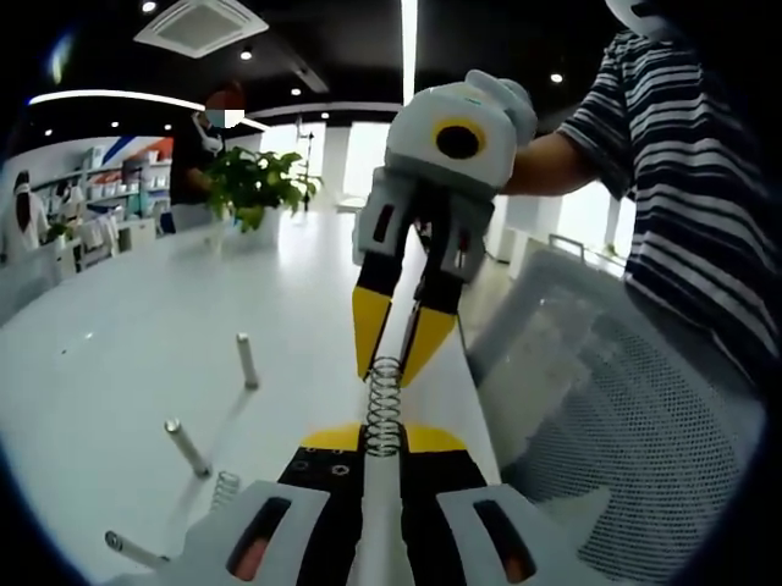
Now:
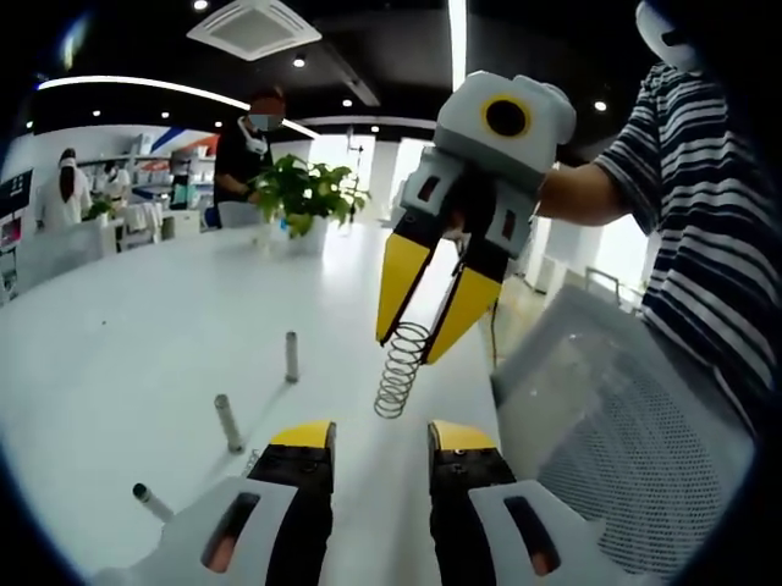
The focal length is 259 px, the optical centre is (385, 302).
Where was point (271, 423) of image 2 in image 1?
[235, 438]
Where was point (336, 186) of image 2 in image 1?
[286, 173]
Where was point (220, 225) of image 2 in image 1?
[174, 230]
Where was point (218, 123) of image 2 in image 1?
[167, 126]
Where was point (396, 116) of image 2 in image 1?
[346, 101]
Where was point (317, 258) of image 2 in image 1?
[272, 251]
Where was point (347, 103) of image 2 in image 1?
[296, 92]
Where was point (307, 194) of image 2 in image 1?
[256, 186]
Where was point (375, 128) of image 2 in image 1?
[325, 115]
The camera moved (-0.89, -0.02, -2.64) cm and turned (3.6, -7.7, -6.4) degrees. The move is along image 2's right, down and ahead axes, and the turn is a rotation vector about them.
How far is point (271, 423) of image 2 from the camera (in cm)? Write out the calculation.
In image 1: (235, 438)
Lens distortion: too large to triangulate
Depth ≈ 20.1 cm
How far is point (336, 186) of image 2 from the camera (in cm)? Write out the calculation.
In image 1: (286, 173)
Lens distortion: too large to triangulate
Depth ≈ 73.8 cm
